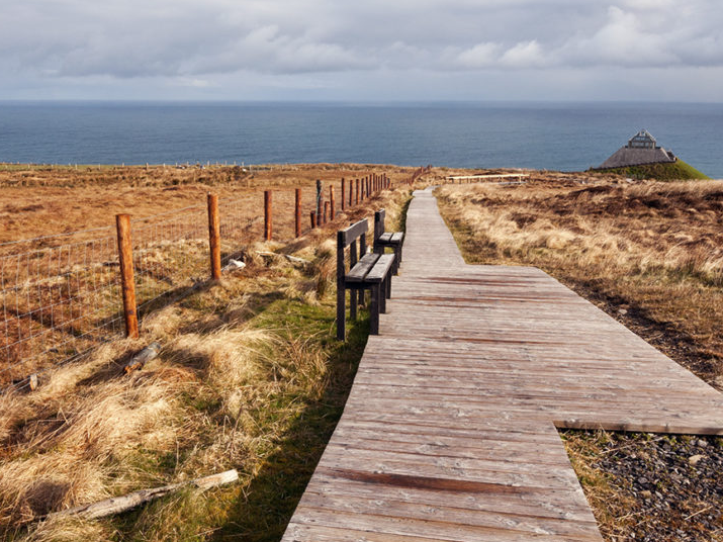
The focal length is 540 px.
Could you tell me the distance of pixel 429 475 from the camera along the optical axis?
3.84 metres

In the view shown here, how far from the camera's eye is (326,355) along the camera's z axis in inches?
259

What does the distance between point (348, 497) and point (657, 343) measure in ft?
19.1

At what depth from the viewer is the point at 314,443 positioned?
4840mm

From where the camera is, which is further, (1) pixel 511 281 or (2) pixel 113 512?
(1) pixel 511 281

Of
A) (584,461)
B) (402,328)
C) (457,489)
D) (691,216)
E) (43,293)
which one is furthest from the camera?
(691,216)

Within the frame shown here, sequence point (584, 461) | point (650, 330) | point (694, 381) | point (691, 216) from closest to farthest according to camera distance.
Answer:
point (584, 461) → point (694, 381) → point (650, 330) → point (691, 216)

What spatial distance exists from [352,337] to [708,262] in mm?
8448

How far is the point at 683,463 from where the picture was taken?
4.52 meters

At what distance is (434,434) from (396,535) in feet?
4.21

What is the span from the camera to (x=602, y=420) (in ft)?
16.0

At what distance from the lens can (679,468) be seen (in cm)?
445

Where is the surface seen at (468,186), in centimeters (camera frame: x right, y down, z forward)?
(691, -558, 3623)

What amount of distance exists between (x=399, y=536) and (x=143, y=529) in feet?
5.61

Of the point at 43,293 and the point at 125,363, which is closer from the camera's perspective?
the point at 125,363

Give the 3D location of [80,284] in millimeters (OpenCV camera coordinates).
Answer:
(-5816, 284, 10759)

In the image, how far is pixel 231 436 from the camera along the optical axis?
188 inches

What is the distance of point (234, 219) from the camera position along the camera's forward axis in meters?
19.8

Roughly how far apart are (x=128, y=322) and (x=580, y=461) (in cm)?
571

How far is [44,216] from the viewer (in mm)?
19754

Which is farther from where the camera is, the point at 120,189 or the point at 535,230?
the point at 120,189

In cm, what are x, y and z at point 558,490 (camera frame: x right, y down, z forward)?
(126, 141, 372)

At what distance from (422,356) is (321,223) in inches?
495
